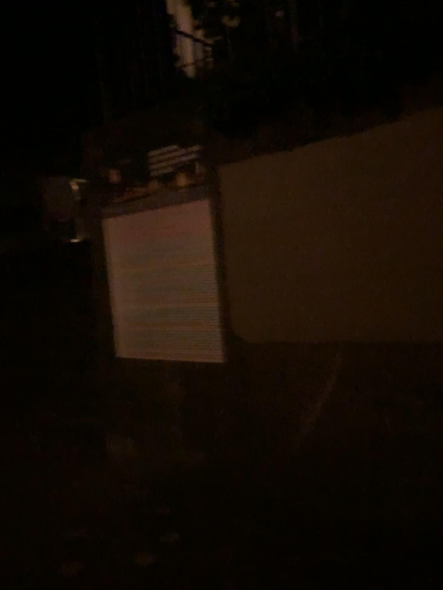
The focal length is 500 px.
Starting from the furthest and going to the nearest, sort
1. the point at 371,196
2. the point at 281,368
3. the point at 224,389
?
the point at 224,389 > the point at 281,368 > the point at 371,196

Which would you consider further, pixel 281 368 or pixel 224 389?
pixel 224 389

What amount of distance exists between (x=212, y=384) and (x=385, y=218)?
4.24ft

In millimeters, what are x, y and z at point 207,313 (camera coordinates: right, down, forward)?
(-71, 138, 2744)

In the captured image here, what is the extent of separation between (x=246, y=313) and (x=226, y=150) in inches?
33.8

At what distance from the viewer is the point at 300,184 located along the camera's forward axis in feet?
7.72

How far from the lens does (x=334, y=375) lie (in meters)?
2.33

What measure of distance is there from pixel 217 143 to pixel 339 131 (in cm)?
67

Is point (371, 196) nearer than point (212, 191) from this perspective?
Yes

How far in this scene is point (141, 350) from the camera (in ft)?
10.1

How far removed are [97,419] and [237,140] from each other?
2.08 meters

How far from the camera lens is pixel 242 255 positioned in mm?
2578

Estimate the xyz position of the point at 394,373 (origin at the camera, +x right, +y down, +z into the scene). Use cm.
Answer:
(76, 37, 216)

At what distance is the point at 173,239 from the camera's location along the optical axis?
2834 mm

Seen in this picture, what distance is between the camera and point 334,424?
7.72 feet

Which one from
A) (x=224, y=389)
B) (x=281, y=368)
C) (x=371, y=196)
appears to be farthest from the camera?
(x=224, y=389)

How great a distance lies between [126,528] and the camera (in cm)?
274

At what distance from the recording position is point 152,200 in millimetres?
2896

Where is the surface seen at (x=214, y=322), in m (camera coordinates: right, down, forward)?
(-0.03, 0.19, 2.72)

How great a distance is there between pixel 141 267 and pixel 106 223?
40cm

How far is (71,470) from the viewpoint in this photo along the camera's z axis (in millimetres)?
3562

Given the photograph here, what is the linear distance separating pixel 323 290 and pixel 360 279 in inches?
7.3

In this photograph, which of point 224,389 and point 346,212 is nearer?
point 346,212
